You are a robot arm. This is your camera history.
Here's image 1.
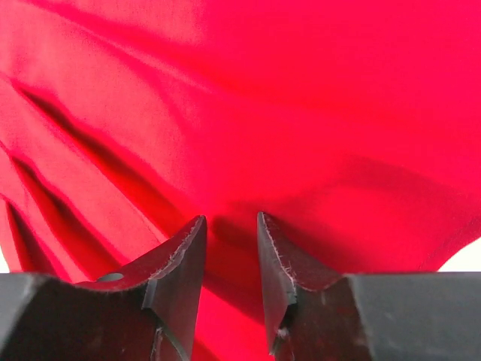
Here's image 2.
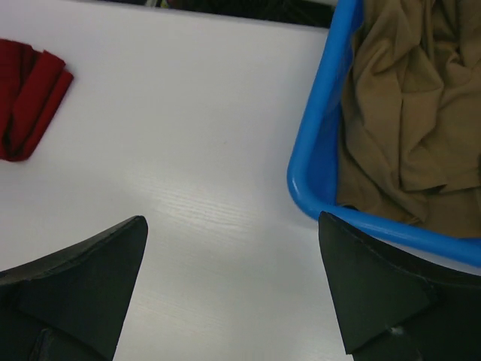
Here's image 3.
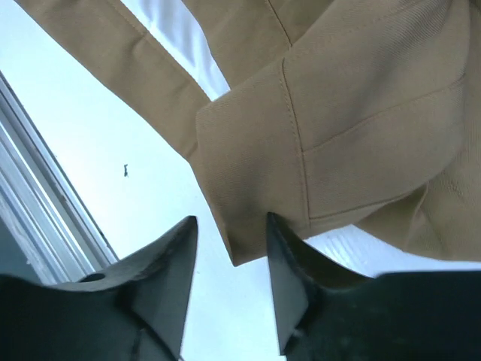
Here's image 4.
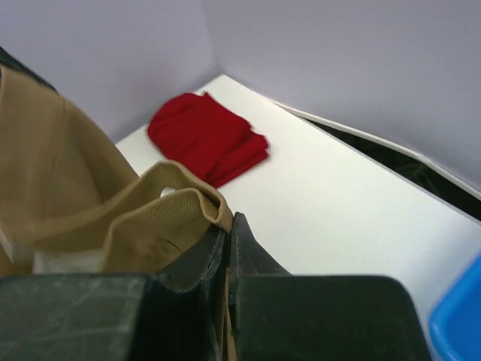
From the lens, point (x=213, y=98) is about 79.5 cm away.
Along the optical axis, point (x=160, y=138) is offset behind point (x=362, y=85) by 16.5 cm.
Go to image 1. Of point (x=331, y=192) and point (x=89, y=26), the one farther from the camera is point (x=89, y=26).
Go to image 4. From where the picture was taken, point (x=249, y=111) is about 81.3 cm away.
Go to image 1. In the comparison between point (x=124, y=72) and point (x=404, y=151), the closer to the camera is point (x=404, y=151).
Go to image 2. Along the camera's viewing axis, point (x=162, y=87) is 47.1 cm out.
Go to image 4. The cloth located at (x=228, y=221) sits 12.7 cm from the camera.
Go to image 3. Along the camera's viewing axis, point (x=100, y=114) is 27.2 cm out.
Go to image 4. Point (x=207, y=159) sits 67.2 cm from the camera.
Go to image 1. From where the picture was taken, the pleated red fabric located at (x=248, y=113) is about 14.3 cm away.
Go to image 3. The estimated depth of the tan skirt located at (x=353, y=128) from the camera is 12.9 cm.
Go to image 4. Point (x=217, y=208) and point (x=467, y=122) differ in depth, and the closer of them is point (x=217, y=208).
